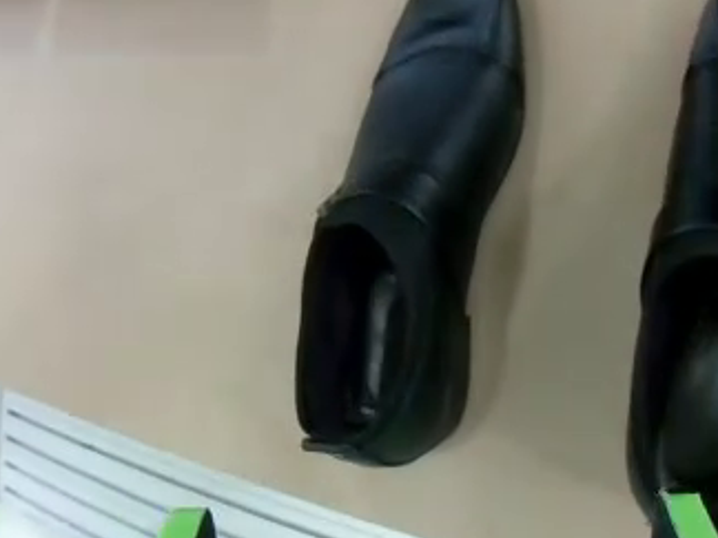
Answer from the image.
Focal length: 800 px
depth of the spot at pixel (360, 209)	34.8 centimetres
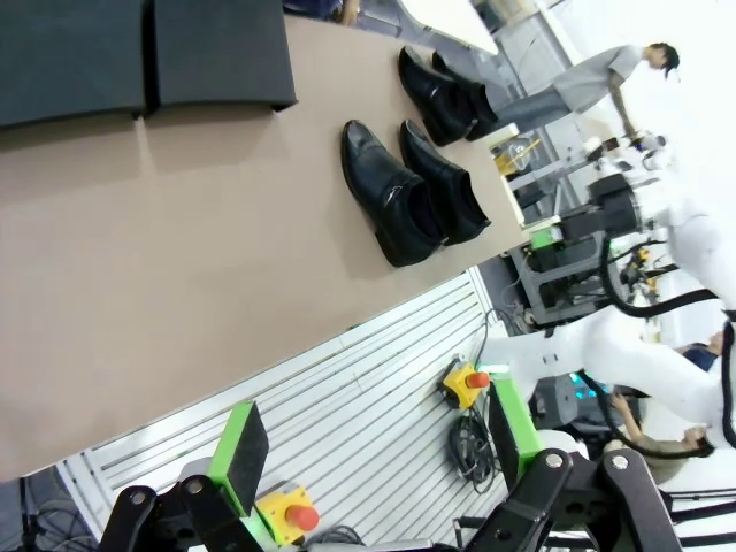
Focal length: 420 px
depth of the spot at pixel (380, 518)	71.6 centimetres
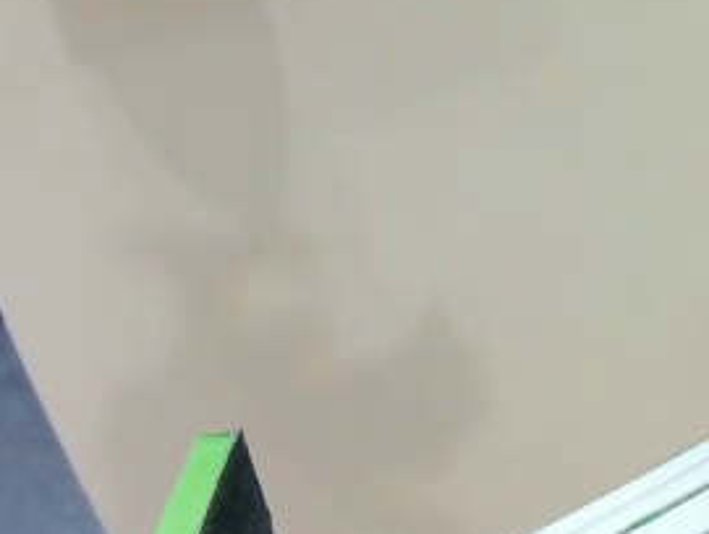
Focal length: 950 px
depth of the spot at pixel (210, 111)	42.3 centimetres
